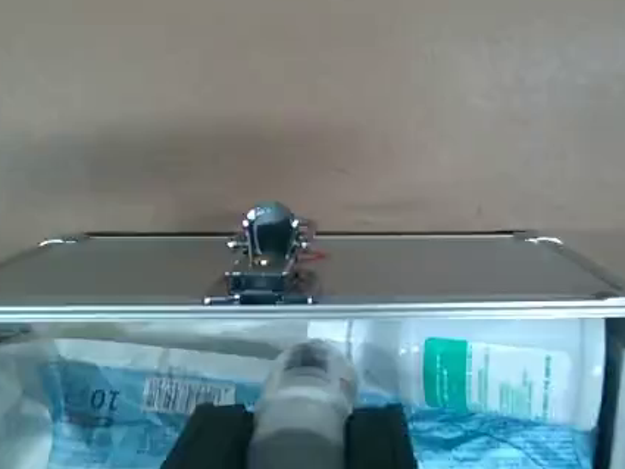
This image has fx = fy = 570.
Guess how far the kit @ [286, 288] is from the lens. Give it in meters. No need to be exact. Roughly 0.18 m
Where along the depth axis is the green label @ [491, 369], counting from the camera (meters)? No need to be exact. Roughly 0.18 m
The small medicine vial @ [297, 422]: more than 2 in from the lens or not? Yes
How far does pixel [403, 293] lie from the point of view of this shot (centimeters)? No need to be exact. Roughly 18 cm
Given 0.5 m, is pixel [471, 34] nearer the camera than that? Yes
